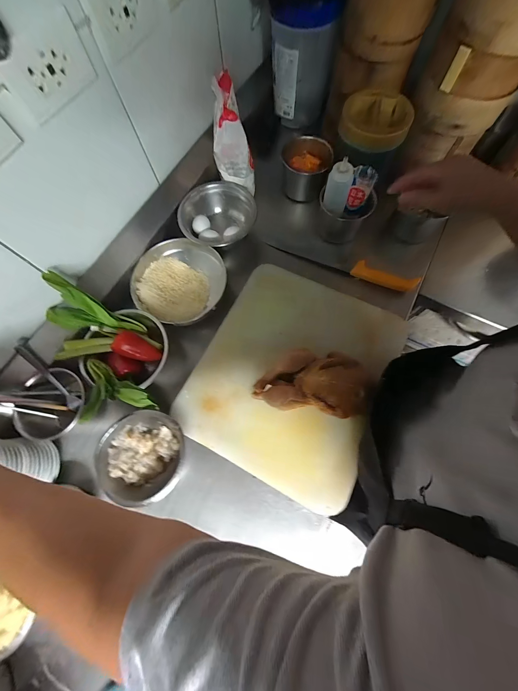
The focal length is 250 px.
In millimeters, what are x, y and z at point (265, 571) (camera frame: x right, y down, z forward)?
(4, 138, 155)

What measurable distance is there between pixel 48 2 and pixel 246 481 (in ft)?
2.335

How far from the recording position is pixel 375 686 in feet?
0.302

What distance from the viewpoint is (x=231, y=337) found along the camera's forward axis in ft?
1.741

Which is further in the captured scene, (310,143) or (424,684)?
(310,143)

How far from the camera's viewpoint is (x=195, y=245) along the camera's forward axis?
1.916ft

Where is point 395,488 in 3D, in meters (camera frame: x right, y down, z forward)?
(0.120, 0.126, 0.225)

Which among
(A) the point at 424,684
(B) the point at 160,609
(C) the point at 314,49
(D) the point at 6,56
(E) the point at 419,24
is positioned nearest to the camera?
(A) the point at 424,684

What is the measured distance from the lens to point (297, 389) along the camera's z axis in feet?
1.347

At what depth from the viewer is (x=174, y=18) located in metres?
0.414

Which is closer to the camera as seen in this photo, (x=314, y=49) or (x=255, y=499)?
(x=255, y=499)

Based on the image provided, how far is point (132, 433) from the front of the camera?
467 millimetres

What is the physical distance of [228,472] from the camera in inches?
18.84

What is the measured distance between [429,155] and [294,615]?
81.2 centimetres

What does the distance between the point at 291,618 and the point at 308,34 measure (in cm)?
92.8

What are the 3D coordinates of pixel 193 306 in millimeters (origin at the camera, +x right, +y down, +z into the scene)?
(-144, -86, 559)

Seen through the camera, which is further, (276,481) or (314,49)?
(314,49)

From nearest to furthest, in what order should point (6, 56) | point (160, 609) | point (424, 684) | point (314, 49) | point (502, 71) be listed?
point (424, 684) < point (160, 609) < point (6, 56) < point (502, 71) < point (314, 49)

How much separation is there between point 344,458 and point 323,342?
225 millimetres

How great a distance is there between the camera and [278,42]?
0.595m

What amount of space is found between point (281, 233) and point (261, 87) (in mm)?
399

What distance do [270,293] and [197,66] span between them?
457mm

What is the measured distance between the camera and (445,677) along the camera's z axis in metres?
0.089
